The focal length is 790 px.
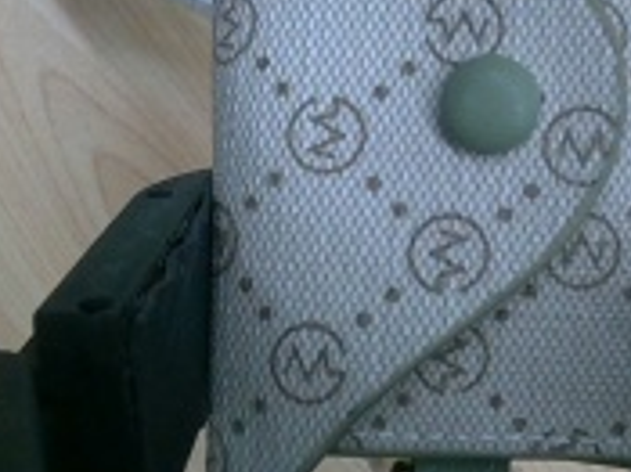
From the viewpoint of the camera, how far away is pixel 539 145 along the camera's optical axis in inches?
3.20

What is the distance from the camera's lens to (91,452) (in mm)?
72

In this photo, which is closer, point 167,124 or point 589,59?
point 589,59

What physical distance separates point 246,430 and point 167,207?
0.026m

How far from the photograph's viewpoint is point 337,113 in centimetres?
8.3

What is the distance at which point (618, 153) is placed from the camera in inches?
3.17

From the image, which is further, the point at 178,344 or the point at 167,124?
the point at 167,124

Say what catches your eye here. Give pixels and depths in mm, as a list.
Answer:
- monogrammed snap-flap key pouch (466, 102): 80 mm

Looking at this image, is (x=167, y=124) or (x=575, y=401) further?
(x=167, y=124)

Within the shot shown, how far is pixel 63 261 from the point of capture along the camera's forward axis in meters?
0.239

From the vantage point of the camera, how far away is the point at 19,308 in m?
0.237

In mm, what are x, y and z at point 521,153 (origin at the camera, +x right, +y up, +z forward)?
(22, 9, 81)

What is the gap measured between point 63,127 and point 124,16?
0.039m

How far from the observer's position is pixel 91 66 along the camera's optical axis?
9.43 inches

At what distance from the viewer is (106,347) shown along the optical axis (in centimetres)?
6.8

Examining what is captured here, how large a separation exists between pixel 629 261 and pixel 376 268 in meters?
0.027

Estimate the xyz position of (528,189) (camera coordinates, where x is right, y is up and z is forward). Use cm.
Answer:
(2.3, 0.5, 8.2)
